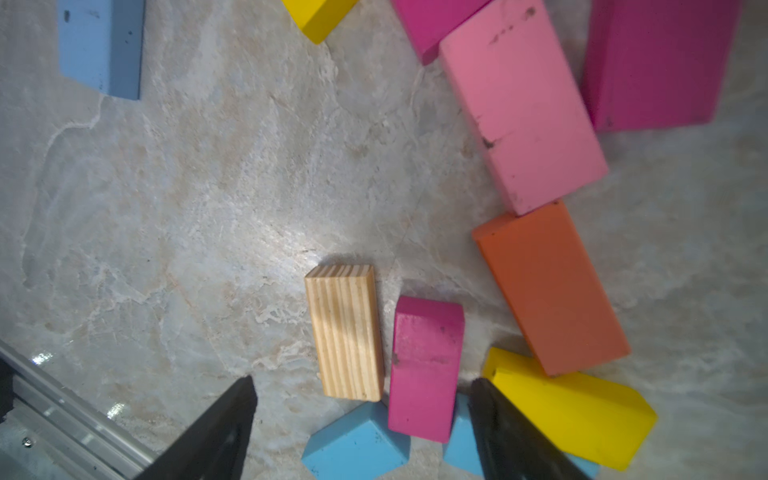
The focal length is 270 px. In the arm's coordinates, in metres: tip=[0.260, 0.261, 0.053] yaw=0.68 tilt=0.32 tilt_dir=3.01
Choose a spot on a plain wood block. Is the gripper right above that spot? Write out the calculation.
Plain wood block: pixel (345, 333)
Where the gripper would land: (386, 331)
Offset right in the picture ~ -0.018 m
Offset up in the picture ~ 0.003 m
Picture right, in the arm's axes = (cos(yaw), sin(yaw)) = (cos(0.68), sin(0.68)) = (0.778, 0.629)
Picture up, in the arm's axes = (-sin(yaw), cos(yaw)) = (-0.629, 0.778)
Move = offset right * picture right + offset up * picture up = -0.018 * (0.778, 0.629) + 0.003 * (-0.629, 0.778) = (-0.016, -0.009) m
Goal = tip + move = (0.260, 0.261) + (-0.016, -0.009) = (0.244, 0.252) m
Distance to move = sqrt((-0.016)**2 + (-0.009)**2) = 0.018 m
Lined up (within 0.02 m)? 0.018 < 0.02, so yes
